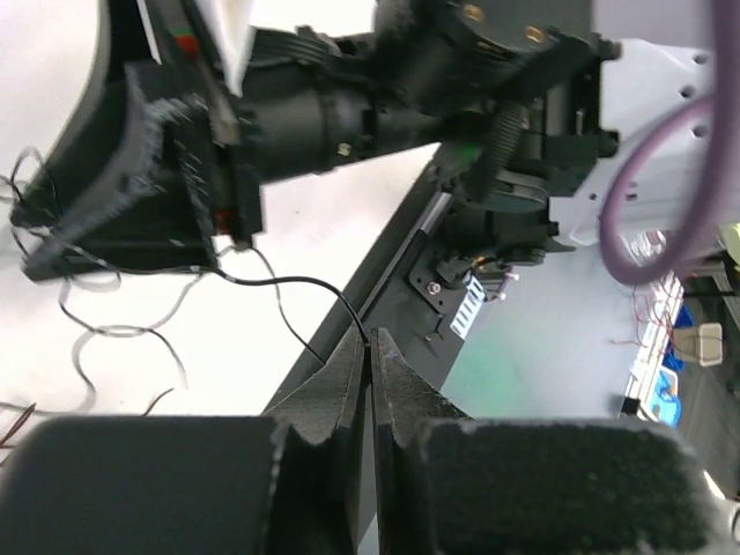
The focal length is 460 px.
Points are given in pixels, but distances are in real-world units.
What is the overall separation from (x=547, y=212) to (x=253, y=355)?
0.943 feet

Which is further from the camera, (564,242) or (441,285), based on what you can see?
(441,285)

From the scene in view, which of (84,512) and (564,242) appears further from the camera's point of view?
(564,242)

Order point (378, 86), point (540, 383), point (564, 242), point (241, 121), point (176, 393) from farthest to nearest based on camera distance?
1. point (540, 383)
2. point (564, 242)
3. point (176, 393)
4. point (378, 86)
5. point (241, 121)

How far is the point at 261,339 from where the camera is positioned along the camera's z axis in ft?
1.315

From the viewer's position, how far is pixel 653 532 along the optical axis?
0.029m

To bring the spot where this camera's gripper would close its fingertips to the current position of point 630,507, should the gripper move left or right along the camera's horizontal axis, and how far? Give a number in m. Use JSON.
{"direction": "right", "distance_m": 0.019}

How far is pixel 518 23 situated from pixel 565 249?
0.292 metres

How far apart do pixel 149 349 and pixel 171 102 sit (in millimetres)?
243

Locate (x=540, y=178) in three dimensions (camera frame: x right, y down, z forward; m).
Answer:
(0.087, -0.055, 0.229)

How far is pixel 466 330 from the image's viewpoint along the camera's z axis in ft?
1.765

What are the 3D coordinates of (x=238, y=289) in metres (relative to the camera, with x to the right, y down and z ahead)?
(-0.111, 0.002, 0.390)

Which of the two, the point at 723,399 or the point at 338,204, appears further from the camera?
the point at 723,399

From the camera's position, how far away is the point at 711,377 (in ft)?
10.006

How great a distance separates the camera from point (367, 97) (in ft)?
0.610

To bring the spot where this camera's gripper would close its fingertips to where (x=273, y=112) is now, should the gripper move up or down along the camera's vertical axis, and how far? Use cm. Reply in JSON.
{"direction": "up", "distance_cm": 8.3}

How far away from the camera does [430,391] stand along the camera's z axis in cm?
9.1

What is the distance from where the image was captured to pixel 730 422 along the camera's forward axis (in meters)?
3.200

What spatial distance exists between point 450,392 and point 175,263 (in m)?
0.396

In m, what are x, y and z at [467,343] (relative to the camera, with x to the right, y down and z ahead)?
(0.119, 0.068, 0.547)

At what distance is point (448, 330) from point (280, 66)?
1.284ft

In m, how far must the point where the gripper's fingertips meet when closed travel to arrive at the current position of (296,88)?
0.101

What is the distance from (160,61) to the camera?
0.158 m

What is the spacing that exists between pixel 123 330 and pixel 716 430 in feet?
12.651

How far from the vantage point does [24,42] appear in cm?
30.4

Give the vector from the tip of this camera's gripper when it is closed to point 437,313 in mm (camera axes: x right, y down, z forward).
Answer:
(79, 13, 362)

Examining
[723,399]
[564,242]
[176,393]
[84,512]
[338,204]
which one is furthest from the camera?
[723,399]
